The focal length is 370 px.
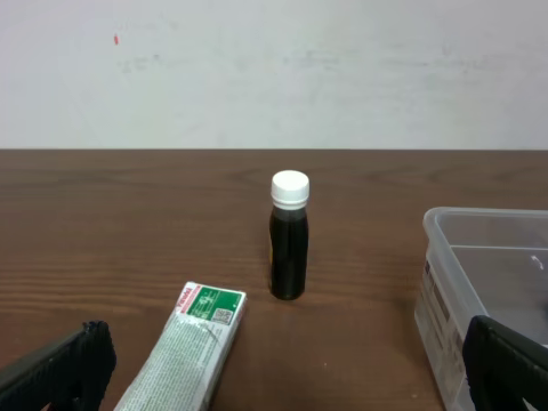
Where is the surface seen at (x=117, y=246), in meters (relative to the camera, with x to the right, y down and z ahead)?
(-0.168, 0.043, 0.399)

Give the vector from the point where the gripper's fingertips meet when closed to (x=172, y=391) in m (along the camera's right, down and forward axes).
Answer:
(-0.063, 0.081, 0.134)

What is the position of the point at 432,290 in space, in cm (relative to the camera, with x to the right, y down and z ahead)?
(11.4, 6.1, 26.4)

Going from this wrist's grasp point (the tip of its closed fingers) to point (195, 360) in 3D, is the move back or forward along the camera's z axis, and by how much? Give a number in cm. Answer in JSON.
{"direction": "forward", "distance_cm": 15.3}

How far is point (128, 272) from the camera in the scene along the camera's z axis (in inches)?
14.34

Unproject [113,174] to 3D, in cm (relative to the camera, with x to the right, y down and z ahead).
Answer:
(-23.1, -4.5, 53.7)

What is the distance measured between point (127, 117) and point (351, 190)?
14.44 inches

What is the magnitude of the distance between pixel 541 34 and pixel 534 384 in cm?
64.1

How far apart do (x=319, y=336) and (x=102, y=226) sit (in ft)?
0.912

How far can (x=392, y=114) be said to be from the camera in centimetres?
59.0

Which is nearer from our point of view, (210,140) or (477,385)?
(477,385)

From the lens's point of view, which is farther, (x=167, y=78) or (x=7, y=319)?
(x=167, y=78)

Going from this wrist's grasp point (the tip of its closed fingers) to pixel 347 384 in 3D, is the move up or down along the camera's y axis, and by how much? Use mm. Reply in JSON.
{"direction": "down", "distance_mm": 96}

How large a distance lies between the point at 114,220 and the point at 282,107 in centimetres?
30.1

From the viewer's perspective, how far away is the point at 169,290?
1.128 ft

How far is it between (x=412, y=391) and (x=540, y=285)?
0.153 metres

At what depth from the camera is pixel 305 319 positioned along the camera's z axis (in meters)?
0.317

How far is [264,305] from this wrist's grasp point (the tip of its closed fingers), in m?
0.241

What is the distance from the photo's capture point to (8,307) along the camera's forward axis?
0.323 m

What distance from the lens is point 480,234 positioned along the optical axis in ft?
0.929

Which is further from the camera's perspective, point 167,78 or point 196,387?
point 167,78

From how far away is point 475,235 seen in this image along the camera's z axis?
284mm

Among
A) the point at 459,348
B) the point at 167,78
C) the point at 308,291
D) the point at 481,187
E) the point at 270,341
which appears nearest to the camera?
the point at 459,348

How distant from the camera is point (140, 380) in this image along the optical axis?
0.237 metres

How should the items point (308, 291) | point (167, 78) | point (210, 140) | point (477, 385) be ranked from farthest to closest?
1. point (210, 140)
2. point (167, 78)
3. point (308, 291)
4. point (477, 385)

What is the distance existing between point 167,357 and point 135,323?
0.077 metres

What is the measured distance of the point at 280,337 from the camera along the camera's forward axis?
0.301 m
